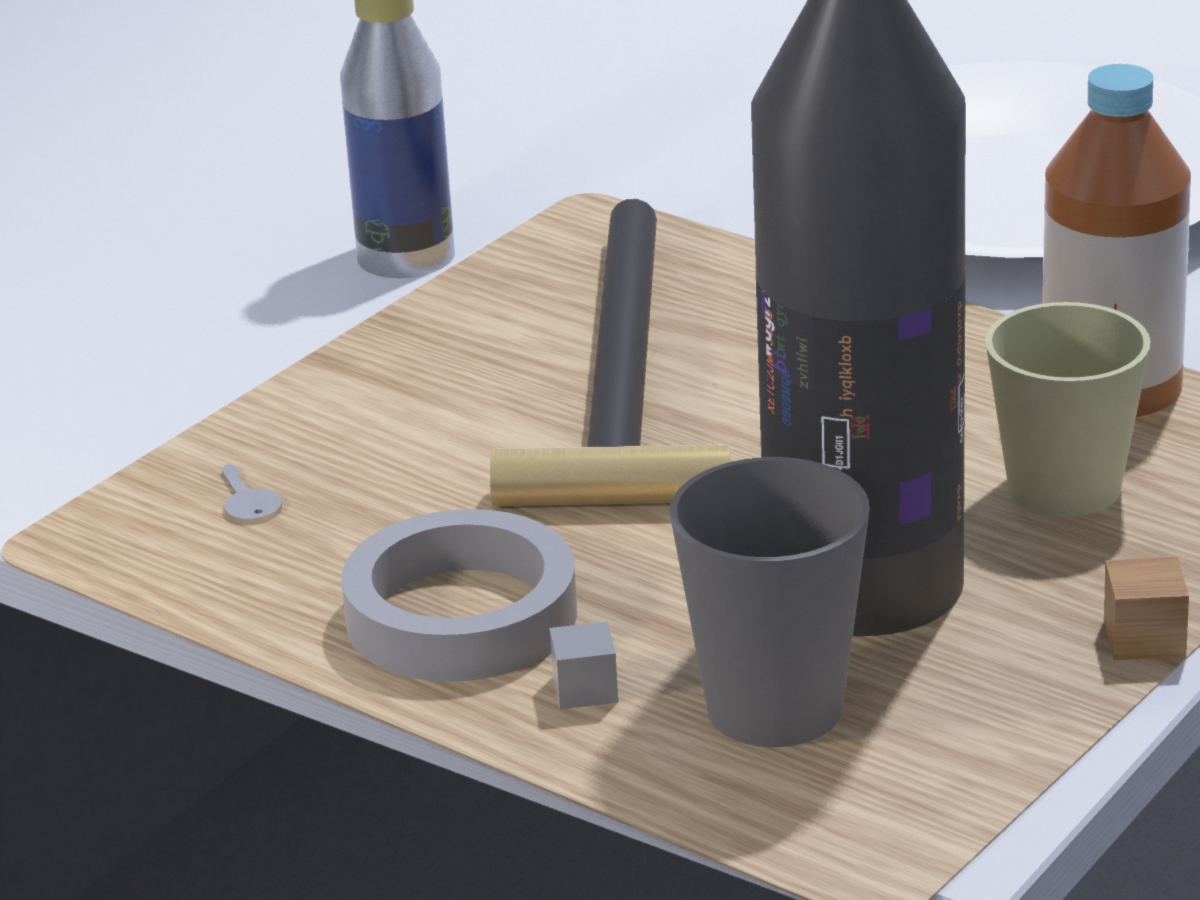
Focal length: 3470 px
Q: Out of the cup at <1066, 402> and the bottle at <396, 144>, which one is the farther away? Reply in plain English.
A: It's the bottle.
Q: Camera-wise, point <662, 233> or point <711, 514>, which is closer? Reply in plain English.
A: Point <711, 514> is closest.
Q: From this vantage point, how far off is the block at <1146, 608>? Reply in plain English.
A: Around 4.8ft.
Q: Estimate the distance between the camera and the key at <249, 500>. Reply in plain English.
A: That's 5.3ft.
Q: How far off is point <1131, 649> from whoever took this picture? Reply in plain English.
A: Its depth is about 4.8ft.
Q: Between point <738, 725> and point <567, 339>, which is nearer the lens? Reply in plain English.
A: Point <738, 725>.
